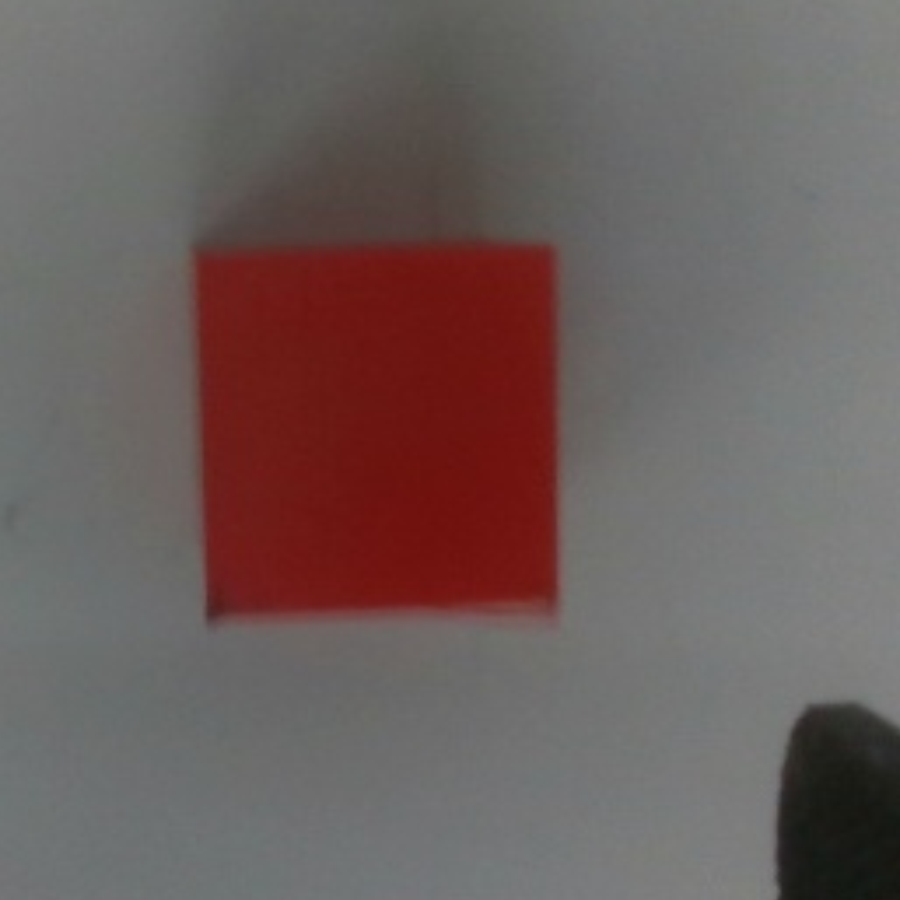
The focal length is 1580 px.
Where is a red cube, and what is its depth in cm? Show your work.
Pixel: (376, 432)
Opposite edges: (374, 247), (380, 611)
Apparent size = sqrt((380 - 374)**2 + (611 - 247)**2) = 364 px
Real size ~ 4.7 cm
Distance from the camera = focal length * real size / apparent size = 1580 * 4.7 / 364 = 20.4 cm
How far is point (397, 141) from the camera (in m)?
0.252
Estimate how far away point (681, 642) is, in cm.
26.4
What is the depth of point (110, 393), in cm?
25.7
